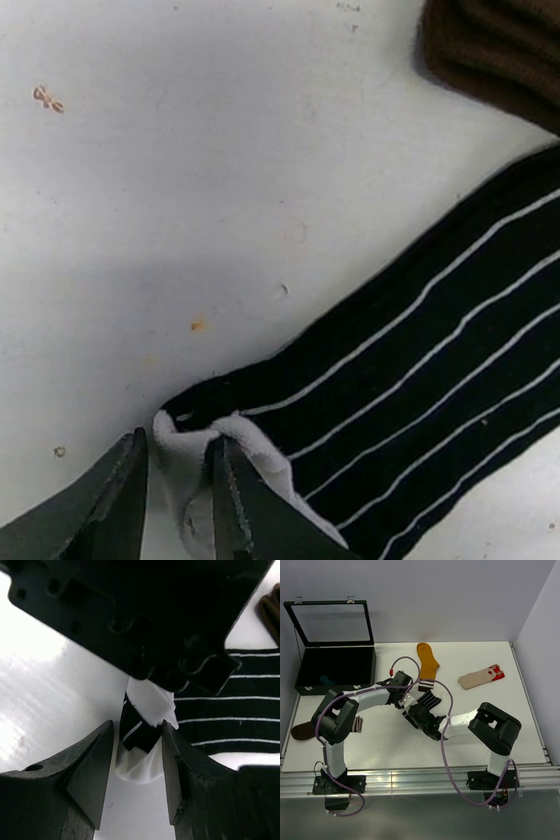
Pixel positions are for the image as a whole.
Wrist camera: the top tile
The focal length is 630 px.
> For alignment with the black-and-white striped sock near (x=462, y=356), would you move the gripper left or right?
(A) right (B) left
(A) right
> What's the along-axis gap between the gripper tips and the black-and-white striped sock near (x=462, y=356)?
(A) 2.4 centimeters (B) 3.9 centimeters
(A) 2.4 centimeters
